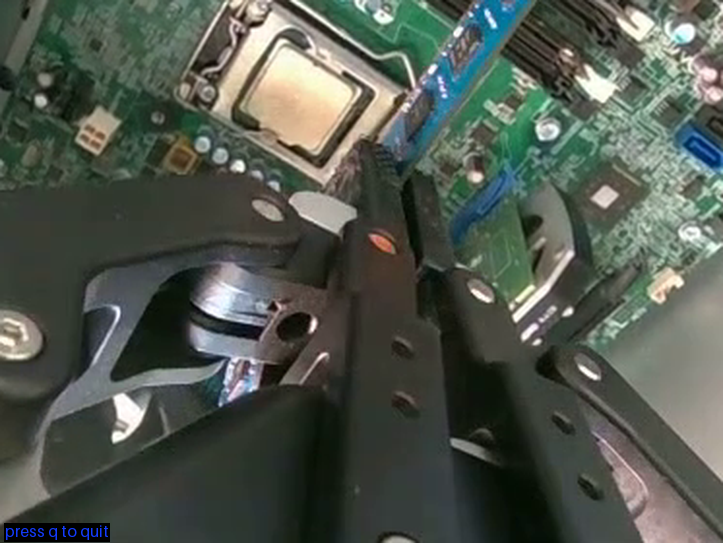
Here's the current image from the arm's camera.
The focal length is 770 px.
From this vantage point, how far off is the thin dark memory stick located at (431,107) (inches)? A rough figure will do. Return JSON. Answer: {"answer_in": 7}
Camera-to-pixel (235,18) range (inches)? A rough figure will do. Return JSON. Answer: {"answer_in": 10}
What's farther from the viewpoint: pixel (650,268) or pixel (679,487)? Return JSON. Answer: {"answer": "pixel (650,268)"}
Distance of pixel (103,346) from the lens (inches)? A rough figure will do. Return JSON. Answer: {"answer_in": 4}
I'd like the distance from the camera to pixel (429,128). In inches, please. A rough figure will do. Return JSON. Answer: {"answer_in": 7}
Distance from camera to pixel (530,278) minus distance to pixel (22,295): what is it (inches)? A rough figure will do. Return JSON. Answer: {"answer_in": 5}
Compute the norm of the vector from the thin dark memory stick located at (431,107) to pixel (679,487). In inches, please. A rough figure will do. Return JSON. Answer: {"answer_in": 4}
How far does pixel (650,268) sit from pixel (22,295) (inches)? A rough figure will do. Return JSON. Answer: {"answer_in": 10}
